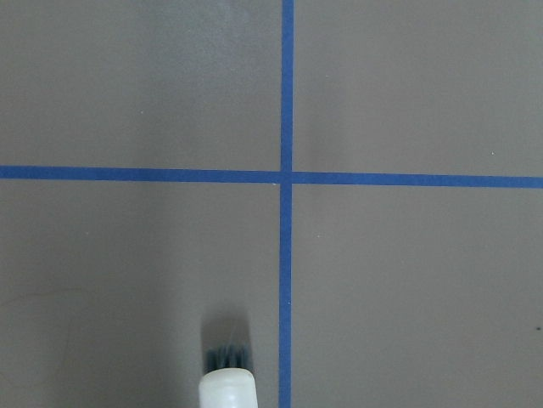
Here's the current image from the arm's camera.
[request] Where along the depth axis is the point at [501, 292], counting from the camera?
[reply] approx. 0.342 m
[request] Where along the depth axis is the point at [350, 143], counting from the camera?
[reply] approx. 0.328 m
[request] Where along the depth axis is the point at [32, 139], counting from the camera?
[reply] approx. 0.297 m
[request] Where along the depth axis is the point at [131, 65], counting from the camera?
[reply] approx. 0.308 m
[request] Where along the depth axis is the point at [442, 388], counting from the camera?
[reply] approx. 0.332 m
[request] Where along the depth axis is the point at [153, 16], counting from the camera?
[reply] approx. 0.311 m
